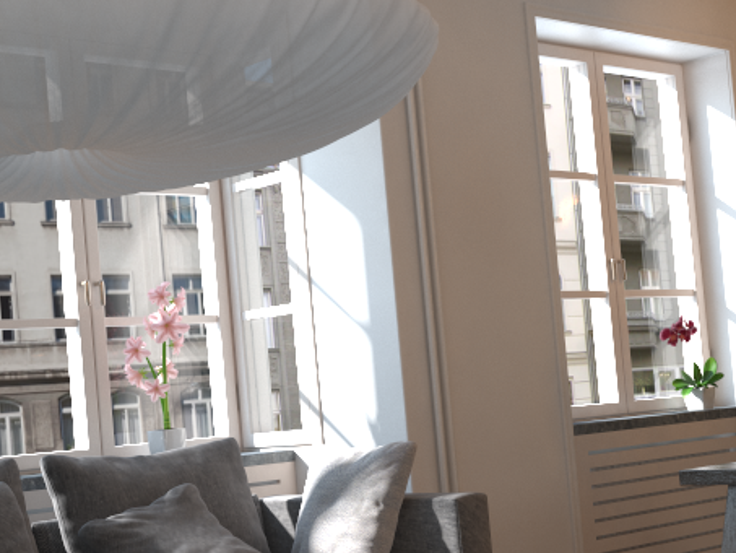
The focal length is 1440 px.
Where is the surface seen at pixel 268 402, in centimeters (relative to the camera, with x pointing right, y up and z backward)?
(-223, -283, -3208)

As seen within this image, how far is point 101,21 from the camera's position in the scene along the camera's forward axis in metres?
2.08

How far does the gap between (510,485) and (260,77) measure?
3.54m

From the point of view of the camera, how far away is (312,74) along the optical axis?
239 cm

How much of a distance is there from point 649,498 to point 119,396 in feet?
159

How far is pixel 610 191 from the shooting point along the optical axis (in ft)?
21.9

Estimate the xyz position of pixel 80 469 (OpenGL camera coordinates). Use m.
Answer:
(-0.94, -0.63, -4.64)

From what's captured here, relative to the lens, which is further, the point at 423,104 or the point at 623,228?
the point at 623,228

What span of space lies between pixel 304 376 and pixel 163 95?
11.2 feet

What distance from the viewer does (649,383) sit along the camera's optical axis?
172 ft

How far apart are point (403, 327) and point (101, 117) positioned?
3.05 meters

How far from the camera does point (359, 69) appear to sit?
2.45 m

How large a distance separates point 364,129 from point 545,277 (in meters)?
1.04

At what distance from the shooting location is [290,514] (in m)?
5.11

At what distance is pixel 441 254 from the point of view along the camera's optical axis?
216 inches

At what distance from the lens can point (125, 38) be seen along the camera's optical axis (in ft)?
6.94

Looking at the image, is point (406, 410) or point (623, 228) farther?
point (623, 228)

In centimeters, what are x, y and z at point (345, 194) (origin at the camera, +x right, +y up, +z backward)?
(-9, 31, -547)

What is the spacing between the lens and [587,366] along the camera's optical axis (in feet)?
168

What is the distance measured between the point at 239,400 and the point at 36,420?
158 ft

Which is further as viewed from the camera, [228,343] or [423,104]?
[228,343]

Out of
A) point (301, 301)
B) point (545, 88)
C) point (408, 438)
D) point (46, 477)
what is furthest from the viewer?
point (545, 88)

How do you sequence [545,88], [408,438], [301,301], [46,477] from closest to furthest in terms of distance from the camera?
[46,477] < [408,438] < [301,301] < [545,88]
